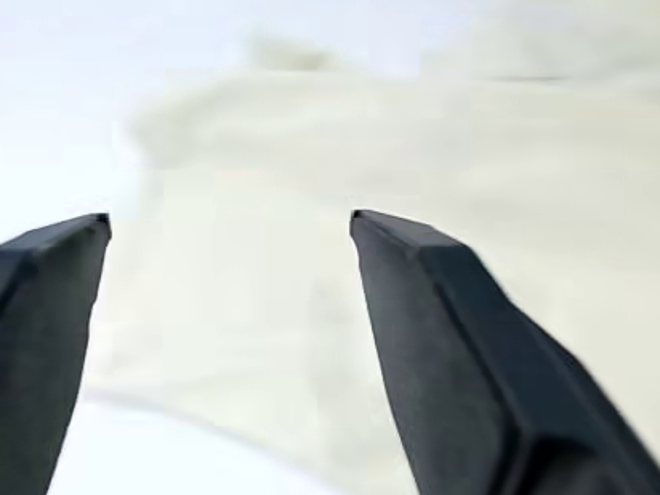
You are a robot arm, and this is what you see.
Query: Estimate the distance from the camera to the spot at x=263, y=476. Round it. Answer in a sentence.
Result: I'd estimate 21 centimetres.
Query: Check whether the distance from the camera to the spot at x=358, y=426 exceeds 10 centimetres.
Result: Yes
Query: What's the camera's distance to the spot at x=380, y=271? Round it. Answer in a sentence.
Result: It's about 9 centimetres away.
